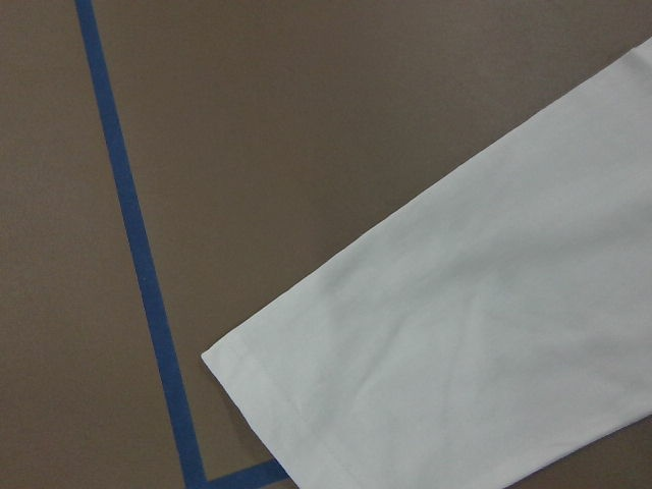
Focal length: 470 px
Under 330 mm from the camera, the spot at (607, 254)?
yes
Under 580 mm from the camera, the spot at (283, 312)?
yes
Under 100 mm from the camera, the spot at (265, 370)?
no
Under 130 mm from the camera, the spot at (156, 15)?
no
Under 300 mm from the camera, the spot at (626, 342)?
yes
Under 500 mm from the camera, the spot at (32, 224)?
yes
